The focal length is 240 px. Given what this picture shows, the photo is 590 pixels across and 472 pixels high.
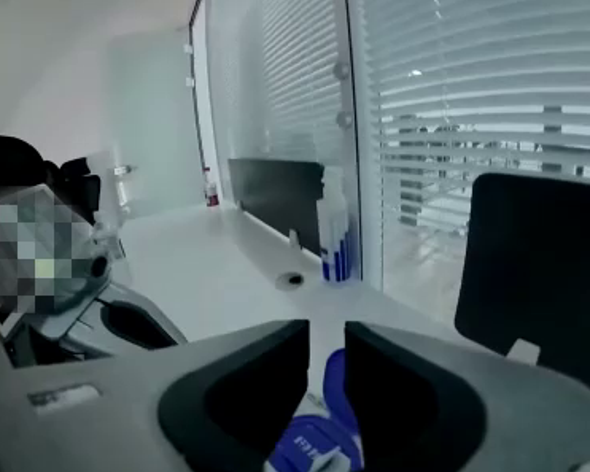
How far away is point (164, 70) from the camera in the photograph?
5.464ft

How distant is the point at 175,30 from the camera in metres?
1.554

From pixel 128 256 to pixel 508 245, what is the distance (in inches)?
37.66

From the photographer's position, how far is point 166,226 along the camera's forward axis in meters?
1.009

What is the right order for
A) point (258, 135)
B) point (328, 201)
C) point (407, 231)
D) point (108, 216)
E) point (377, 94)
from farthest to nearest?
point (108, 216) → point (258, 135) → point (328, 201) → point (407, 231) → point (377, 94)

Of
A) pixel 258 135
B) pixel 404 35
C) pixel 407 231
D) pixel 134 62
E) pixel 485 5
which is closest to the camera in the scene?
pixel 485 5

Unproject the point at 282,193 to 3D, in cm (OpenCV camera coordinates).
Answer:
(-3.7, -11.9, 66.2)

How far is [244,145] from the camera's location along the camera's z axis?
930mm

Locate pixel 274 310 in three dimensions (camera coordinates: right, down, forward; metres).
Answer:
(-0.040, 0.141, 0.454)

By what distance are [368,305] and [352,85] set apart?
0.405 m

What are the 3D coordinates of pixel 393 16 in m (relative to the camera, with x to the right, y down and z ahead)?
(0.144, -0.335, 0.256)

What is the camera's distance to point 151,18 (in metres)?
1.451

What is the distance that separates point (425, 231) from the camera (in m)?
0.353

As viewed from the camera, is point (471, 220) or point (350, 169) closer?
point (471, 220)

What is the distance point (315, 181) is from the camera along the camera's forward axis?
19.72 inches

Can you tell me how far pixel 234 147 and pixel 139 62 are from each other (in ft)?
5.258

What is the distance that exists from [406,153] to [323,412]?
37.3 cm

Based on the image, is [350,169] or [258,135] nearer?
[350,169]

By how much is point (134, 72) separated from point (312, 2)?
2069mm

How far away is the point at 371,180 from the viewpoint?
0.420m

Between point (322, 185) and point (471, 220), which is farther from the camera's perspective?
point (322, 185)

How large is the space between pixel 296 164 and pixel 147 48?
7.100 ft

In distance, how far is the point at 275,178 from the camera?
0.673m
